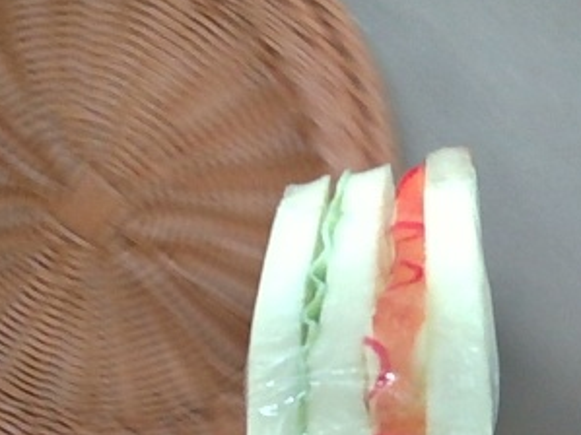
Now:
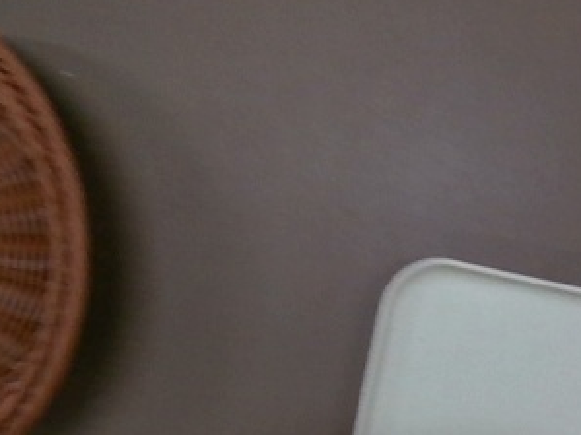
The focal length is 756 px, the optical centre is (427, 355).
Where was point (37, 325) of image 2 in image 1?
hidden
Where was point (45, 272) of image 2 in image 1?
hidden
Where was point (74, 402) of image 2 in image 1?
hidden
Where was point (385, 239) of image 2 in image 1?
out of view
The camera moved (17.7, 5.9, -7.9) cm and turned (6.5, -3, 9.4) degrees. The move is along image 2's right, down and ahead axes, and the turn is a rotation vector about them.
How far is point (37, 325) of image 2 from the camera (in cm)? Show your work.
In image 1: hidden, so can't triangulate
Depth: about 44.0 cm
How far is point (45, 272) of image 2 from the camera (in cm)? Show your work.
In image 1: hidden, so can't triangulate
Depth: about 43.5 cm
